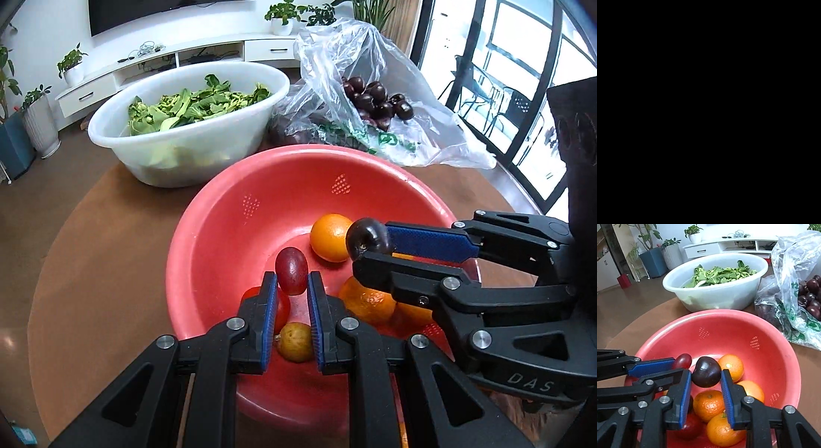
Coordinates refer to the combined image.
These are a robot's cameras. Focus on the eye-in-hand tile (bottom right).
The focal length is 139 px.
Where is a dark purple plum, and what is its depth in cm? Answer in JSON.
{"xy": [706, 372], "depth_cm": 11.7}
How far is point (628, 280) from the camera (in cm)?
250.6
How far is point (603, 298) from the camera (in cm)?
282.5
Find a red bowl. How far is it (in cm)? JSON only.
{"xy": [777, 349], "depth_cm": 13.6}
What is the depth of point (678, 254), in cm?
189.4
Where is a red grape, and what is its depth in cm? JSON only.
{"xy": [683, 360], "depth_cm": 15.9}
